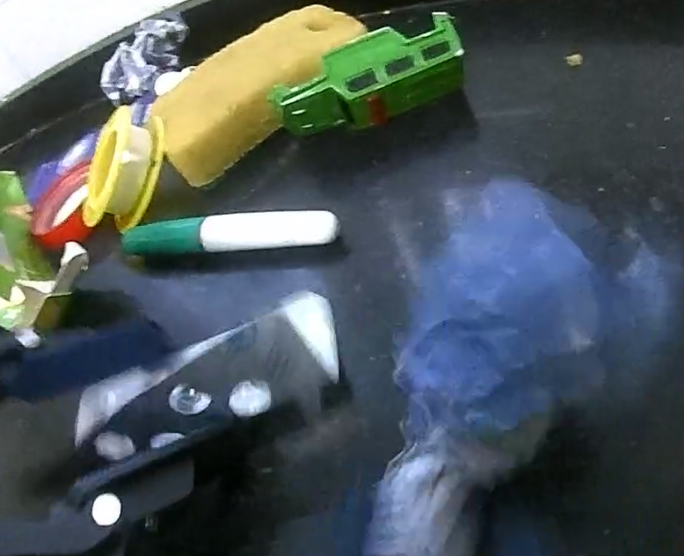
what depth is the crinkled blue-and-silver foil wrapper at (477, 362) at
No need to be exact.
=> 9 centimeters.
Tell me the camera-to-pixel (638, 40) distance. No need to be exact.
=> 20 centimeters.
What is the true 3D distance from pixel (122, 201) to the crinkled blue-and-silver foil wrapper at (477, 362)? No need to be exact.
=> 18 centimeters.
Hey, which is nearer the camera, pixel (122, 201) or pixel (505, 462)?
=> Pixel (505, 462).
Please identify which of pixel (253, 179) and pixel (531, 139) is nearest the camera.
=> Pixel (531, 139).
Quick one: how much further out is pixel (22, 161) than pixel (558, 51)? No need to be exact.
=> 16 centimeters.
